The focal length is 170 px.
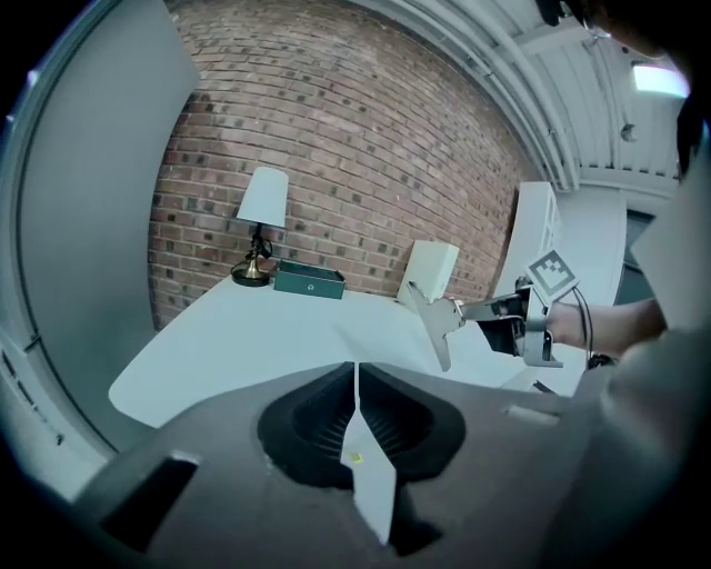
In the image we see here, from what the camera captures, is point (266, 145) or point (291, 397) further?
point (266, 145)

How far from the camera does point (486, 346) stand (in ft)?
1.840

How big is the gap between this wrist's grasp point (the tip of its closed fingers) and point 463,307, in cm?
21.5

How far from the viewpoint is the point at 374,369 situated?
0.309 ft

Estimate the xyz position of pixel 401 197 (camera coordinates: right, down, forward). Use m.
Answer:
(0.214, -0.401, 0.730)

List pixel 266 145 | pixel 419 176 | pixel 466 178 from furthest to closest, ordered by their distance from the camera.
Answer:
pixel 466 178 > pixel 419 176 > pixel 266 145

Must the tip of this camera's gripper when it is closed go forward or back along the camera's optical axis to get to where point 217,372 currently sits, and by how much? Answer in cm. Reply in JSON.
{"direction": "forward", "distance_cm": 7.5}

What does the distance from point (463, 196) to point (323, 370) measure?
1174mm

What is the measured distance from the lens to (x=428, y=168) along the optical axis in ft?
2.393

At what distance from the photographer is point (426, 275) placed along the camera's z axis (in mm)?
698

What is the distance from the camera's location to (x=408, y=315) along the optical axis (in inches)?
26.60

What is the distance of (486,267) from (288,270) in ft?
4.511

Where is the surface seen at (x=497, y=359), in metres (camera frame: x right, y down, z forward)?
(0.512, 0.283, 0.472)

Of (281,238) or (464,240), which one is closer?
(281,238)

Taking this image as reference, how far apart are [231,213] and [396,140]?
77.8cm

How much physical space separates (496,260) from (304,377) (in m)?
1.622

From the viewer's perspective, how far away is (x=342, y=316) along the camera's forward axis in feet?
1.651

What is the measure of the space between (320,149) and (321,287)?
1.791 ft

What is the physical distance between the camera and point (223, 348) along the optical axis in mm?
232

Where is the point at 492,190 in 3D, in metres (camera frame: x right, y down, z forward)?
(0.999, -0.670, 0.937)

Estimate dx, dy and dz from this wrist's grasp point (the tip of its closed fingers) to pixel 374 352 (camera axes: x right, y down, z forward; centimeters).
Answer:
(3.5, 11.1, 26.0)

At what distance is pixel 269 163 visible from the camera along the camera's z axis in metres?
0.514

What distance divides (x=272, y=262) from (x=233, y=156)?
450 mm

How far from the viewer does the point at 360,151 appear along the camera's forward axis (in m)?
0.607

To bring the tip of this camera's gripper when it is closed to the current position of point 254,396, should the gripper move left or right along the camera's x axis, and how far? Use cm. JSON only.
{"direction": "left", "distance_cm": 5.4}

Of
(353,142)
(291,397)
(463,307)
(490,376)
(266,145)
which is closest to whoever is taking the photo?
(291,397)

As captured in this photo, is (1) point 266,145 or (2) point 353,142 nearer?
(1) point 266,145
